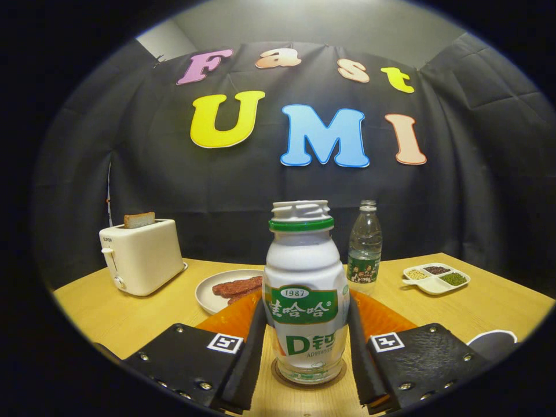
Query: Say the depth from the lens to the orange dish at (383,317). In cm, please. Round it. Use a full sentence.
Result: In camera coordinates, the orange dish at (383,317) has a depth of 8 centimeters.
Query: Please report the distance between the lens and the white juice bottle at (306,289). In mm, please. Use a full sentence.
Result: The estimated depth of the white juice bottle at (306,289) from the camera is 89 millimeters.
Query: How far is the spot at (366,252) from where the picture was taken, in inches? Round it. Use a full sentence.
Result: Measured from the camera, the spot at (366,252) is 11 inches away.
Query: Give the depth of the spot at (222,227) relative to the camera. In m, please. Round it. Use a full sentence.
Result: The camera sees the spot at (222,227) at a depth of 0.68 meters.
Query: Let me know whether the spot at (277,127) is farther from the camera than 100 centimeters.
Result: nope
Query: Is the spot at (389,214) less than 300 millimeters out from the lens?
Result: nope
